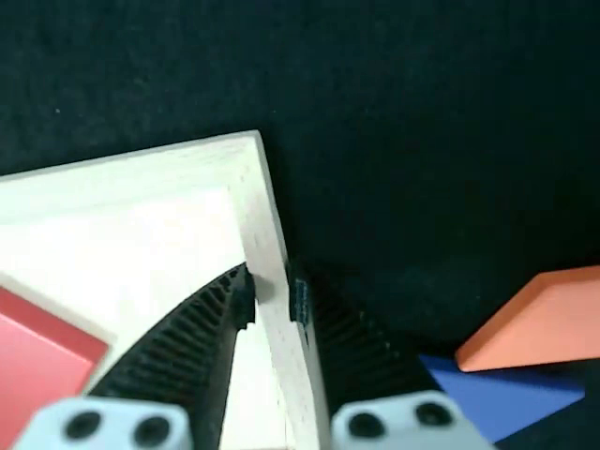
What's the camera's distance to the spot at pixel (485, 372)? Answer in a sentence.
The range from the camera to the spot at pixel (485, 372) is 123 mm.

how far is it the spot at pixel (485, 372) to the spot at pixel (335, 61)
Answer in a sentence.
Taking depth into account, the spot at pixel (485, 372) and the spot at pixel (335, 61) are 95 mm apart.

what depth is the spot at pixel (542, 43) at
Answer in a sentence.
The distance from the camera to the spot at pixel (542, 43) is 95 mm.

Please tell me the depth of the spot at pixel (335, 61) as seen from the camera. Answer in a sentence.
The depth at the spot at pixel (335, 61) is 100 mm.

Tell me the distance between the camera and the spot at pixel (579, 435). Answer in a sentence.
Relative to the camera, the spot at pixel (579, 435) sits at a depth of 135 mm.

